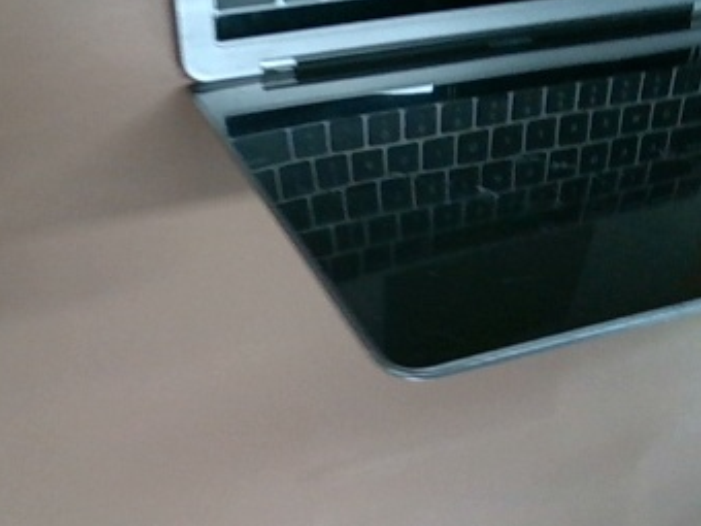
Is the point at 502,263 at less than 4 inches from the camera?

no

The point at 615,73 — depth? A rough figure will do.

Roughly 14 inches from the viewpoint.

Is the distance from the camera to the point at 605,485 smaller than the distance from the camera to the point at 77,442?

no

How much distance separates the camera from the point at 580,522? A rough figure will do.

It's roughly 25 inches from the lens.

